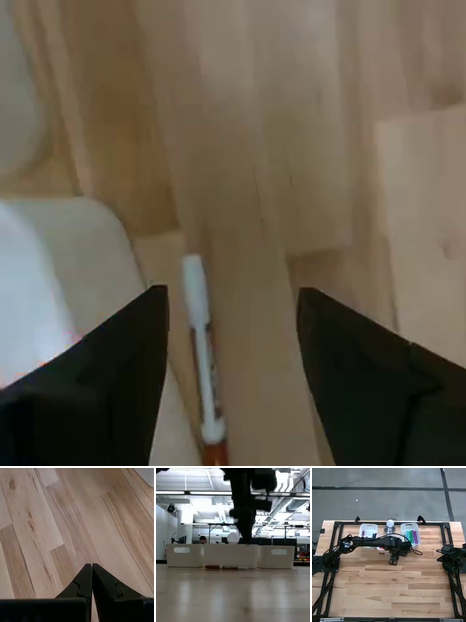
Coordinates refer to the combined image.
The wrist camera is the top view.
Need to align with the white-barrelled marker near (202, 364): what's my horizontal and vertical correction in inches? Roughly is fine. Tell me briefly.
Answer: The move is 0 inches left and 3 inches down.
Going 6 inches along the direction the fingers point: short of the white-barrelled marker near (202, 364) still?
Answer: no
